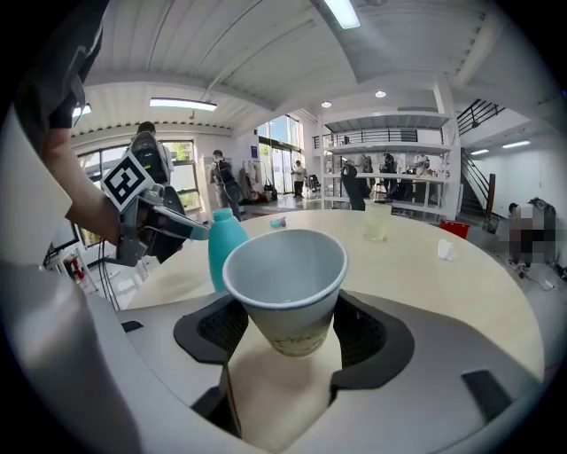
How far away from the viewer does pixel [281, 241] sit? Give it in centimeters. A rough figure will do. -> 10 centimeters.
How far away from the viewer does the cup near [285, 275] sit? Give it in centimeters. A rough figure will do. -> 11 centimeters.
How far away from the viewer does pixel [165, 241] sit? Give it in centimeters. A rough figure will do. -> 17 centimeters.
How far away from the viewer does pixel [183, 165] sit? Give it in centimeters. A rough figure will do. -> 308 centimeters.
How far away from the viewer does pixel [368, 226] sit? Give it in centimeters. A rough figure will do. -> 37 centimeters.
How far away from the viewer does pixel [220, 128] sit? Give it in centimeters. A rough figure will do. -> 330 centimeters.
